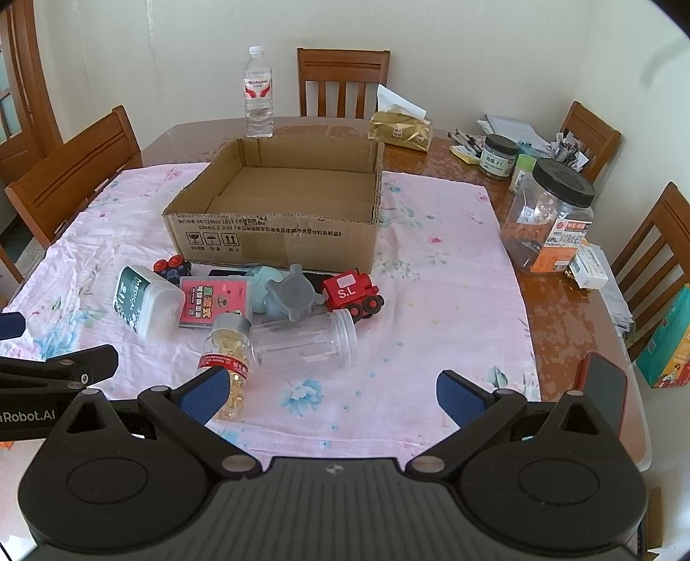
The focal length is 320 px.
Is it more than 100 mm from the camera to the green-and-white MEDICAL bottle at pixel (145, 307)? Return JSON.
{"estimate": true}
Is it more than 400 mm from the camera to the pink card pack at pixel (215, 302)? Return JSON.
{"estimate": false}
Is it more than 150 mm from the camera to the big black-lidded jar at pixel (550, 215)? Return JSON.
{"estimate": true}
